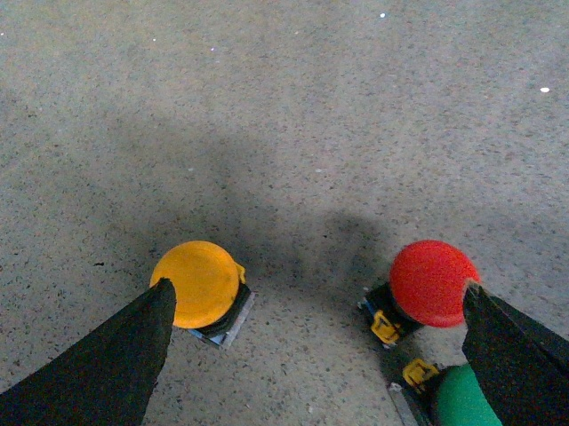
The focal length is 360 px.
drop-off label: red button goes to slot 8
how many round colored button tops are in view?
Three
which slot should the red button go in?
The red button should go in slot 8.
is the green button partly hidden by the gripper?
Yes, partly hidden
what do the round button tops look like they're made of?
They look like they're made of smooth plastic.
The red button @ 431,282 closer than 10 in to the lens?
yep
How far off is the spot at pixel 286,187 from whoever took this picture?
The camera is 10.3 in from the spot at pixel 286,187.
